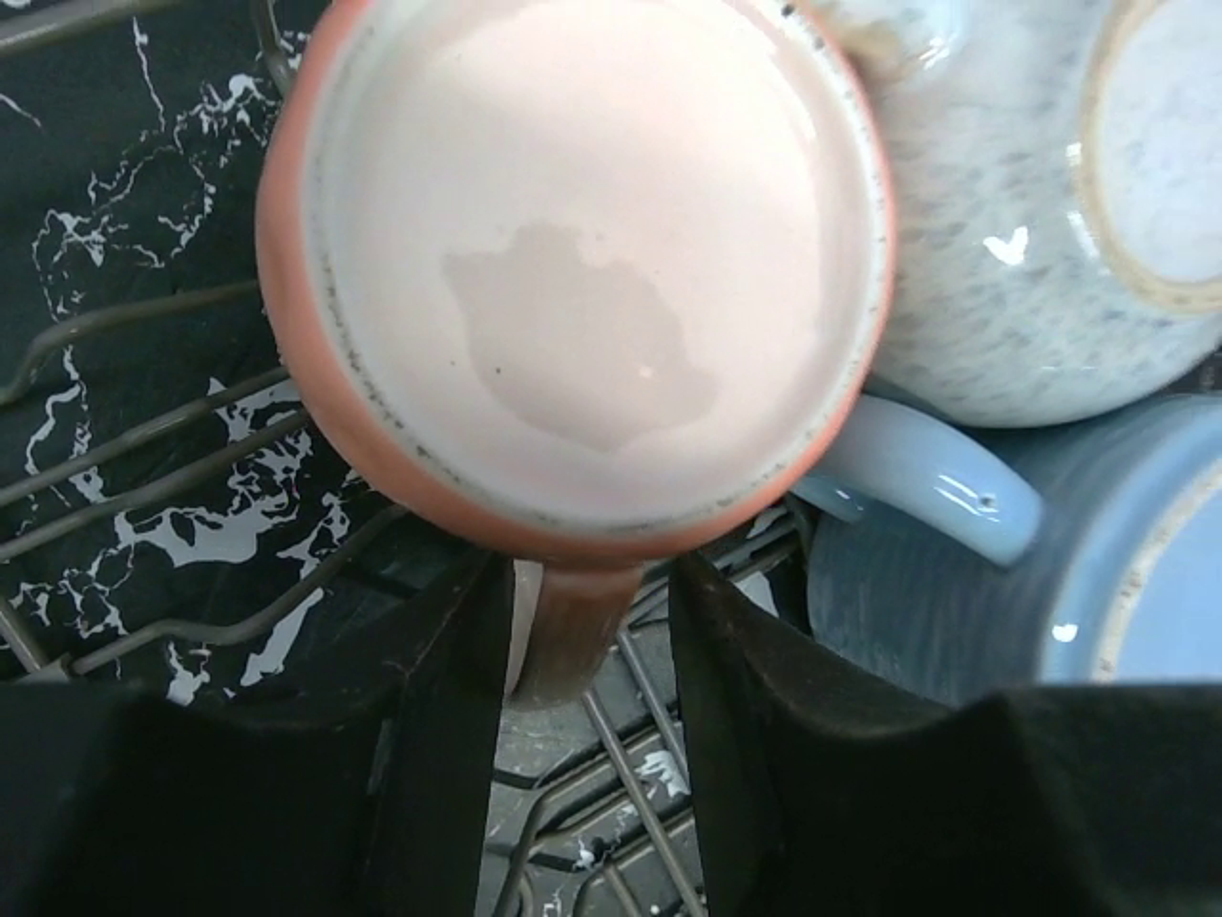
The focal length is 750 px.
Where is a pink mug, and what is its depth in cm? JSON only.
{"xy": [579, 237], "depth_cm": 8.5}
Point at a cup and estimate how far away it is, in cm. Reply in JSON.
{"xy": [1114, 587], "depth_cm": 11.9}
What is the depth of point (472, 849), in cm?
10.8
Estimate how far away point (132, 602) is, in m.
0.168
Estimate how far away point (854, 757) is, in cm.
4.5
